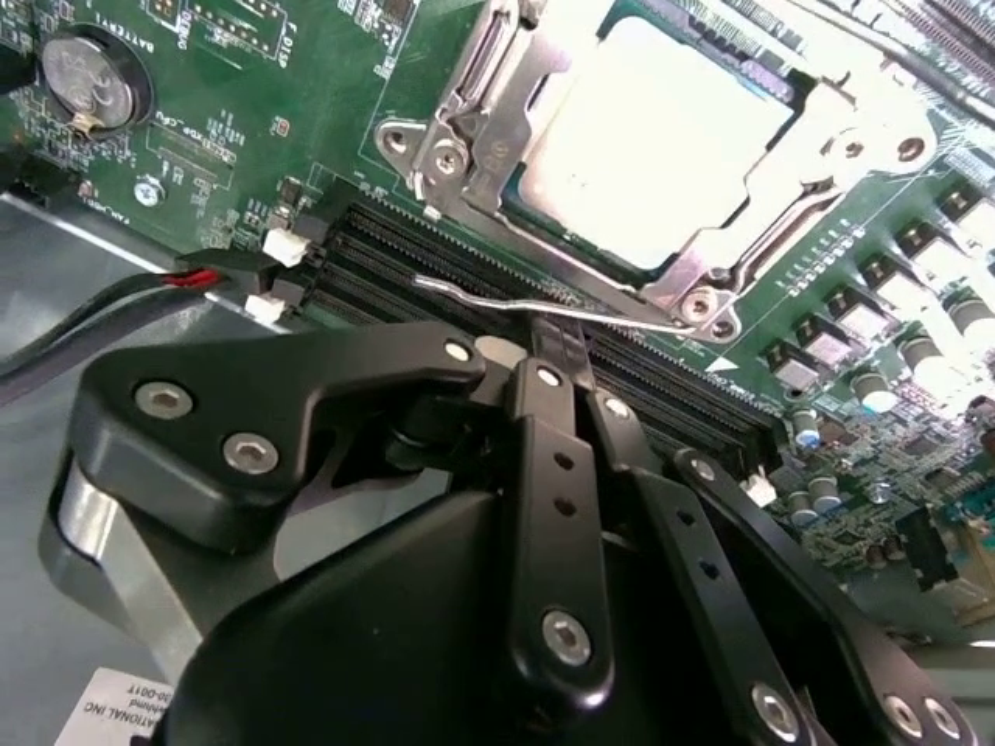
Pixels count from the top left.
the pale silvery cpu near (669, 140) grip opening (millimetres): 44
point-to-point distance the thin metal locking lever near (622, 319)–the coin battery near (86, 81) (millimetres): 137
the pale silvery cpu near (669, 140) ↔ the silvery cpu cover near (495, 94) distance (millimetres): 36
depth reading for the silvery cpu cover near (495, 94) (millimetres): 124
